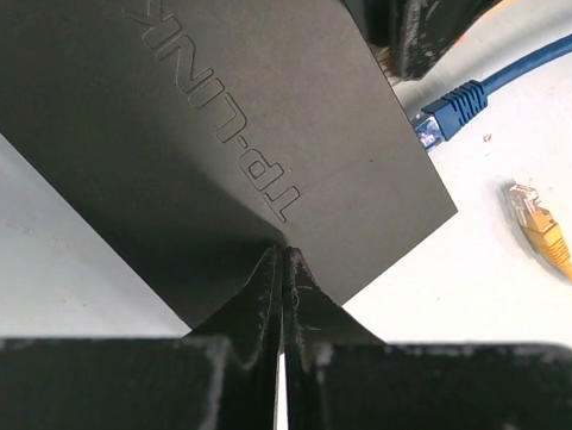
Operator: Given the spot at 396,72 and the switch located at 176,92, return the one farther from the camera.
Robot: Between the spot at 396,72 and the switch located at 176,92, the object deeper in the scene is the spot at 396,72.
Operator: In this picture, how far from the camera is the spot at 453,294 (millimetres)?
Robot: From the lens, the spot at 453,294 is about 220 mm away.
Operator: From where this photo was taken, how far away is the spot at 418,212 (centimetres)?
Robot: The distance between the lens and the spot at 418,212 is 17.1 cm.
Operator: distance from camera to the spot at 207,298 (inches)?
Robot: The spot at 207,298 lies at roughly 6.2 in from the camera.
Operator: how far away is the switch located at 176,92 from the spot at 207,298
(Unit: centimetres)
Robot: From the spot at 207,298 to the switch located at 176,92 it is 6.8 cm.
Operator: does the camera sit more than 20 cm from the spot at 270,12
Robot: nope
